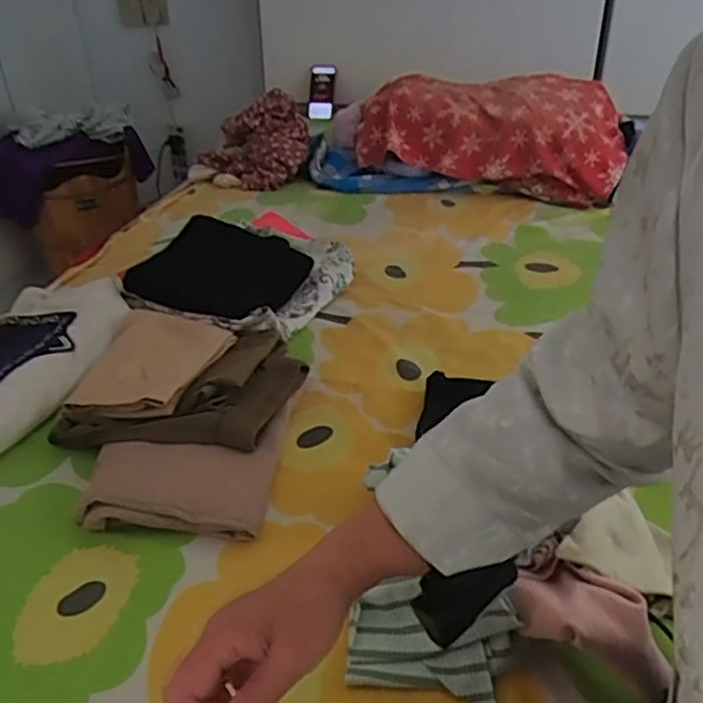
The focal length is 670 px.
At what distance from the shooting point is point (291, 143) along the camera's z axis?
5.275ft

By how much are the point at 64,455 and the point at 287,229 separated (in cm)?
61.2

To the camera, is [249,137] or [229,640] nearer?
[229,640]

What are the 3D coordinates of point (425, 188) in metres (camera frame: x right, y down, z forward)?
(0.170, -0.377, 1.547)

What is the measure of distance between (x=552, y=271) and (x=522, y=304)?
12.8 cm

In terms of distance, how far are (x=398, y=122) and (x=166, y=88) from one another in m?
1.341

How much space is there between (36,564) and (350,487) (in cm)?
34.4

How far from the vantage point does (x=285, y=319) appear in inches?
40.96

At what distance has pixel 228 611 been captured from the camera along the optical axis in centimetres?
40.3

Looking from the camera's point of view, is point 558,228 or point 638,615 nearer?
point 638,615

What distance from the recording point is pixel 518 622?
565 mm

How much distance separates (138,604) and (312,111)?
5.462 feet

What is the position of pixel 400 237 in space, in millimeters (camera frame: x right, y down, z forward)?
(98, -231, 1354)

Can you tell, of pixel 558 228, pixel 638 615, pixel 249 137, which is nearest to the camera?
pixel 638 615

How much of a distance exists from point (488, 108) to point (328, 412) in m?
0.923

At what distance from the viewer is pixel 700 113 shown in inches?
9.30

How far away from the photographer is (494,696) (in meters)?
0.562

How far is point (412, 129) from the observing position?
59.35 inches

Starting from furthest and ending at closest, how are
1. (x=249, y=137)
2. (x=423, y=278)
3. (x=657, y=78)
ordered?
(x=657, y=78), (x=249, y=137), (x=423, y=278)

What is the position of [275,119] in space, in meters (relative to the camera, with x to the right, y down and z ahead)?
(-0.183, -0.556, 1.608)

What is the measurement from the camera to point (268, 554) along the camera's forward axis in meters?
0.693

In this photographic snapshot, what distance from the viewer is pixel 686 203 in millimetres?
243

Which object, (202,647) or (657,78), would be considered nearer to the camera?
(202,647)
